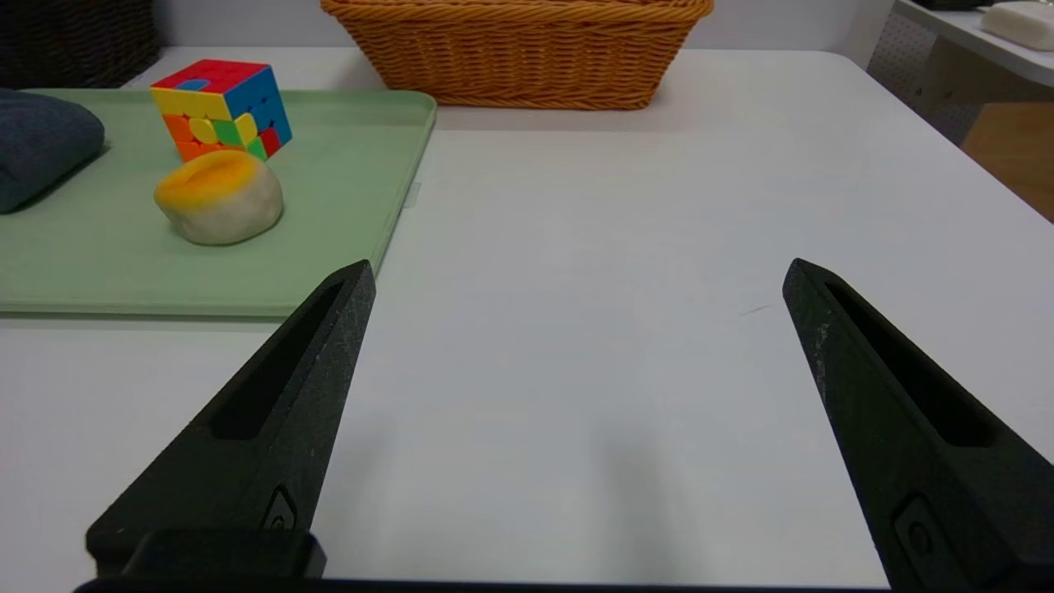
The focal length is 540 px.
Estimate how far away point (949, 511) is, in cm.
6.7
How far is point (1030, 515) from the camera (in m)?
0.06
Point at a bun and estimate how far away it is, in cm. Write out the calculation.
Position in the image: (219, 198)
Edges: (171, 224), (274, 172)
Size in the image = sqrt((274 - 171)^2 + (224 - 172)^2) = 115 px
Physical size: about 6.1 cm
Depth = focal length * physical size / size in the image = 540 * 6.1 / 115 = 28.6 cm
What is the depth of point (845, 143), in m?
0.40
